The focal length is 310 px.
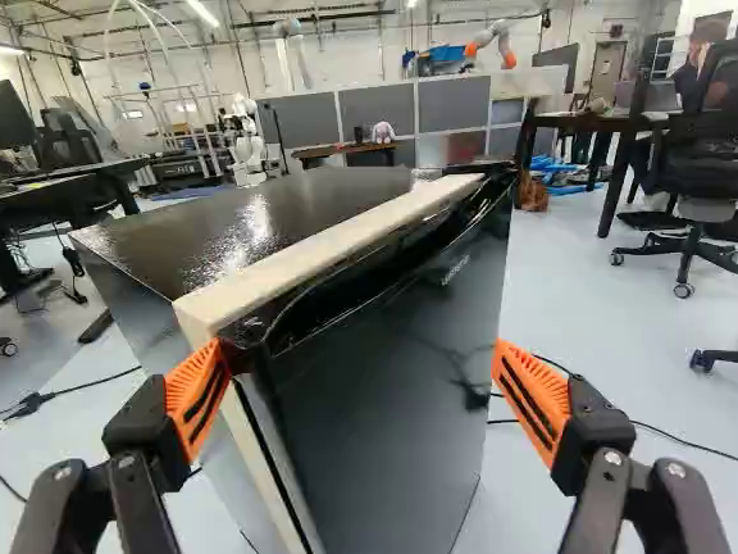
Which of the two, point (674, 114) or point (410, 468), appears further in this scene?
point (674, 114)

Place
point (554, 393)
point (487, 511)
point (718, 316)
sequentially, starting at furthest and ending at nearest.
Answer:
point (718, 316) → point (487, 511) → point (554, 393)

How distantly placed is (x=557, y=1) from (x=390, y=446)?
899.2 centimetres

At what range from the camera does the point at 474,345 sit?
18.40 inches

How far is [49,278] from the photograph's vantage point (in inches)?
96.51

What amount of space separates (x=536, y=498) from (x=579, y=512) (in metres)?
0.90

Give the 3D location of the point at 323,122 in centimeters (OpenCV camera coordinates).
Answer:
(-47.0, -159.0, 315.8)

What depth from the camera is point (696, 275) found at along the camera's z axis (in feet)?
5.34

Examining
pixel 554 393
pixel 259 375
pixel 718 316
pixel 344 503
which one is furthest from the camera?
pixel 718 316

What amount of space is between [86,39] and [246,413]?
7485mm

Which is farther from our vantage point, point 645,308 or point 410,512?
point 645,308

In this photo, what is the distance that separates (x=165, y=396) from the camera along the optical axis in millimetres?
122

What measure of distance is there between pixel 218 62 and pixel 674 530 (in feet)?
25.20

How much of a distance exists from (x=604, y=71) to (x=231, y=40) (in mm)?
7594

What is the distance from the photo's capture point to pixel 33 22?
439.4cm

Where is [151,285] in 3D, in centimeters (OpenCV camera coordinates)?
(-15.6, 0.6, 22.0)

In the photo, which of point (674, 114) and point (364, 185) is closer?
point (364, 185)

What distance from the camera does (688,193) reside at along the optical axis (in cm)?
147.6

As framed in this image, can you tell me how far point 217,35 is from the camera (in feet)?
18.09

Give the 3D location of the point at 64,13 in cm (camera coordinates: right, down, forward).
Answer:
(-454.1, -393.2, 433.5)

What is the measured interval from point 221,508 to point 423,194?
0.95m

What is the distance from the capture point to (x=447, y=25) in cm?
618.7

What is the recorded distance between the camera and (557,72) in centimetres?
340.6
